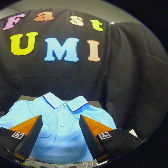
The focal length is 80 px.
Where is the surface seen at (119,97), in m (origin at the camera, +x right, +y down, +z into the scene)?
(0.407, 0.158, 0.799)

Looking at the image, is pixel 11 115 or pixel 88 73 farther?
pixel 88 73

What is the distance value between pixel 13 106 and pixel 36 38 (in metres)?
0.791

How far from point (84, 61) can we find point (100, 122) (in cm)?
75.3

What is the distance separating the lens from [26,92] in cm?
66.9

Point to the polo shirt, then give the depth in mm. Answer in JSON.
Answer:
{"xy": [61, 130], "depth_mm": 158}

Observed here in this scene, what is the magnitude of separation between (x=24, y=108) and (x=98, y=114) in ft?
0.821

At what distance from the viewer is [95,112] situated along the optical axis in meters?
0.244

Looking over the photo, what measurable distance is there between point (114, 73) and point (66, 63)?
57.5cm

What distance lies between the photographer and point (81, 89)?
3.120ft

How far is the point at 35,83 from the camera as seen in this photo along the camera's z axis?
0.696 metres

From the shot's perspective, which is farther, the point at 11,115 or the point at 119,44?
the point at 119,44

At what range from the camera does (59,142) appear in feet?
0.400

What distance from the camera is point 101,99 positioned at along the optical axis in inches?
40.31

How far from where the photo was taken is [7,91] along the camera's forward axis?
1.726 feet

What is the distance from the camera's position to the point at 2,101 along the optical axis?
48.0cm

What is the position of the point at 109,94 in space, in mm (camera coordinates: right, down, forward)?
(325, 139, 905)

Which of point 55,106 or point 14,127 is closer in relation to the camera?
point 14,127
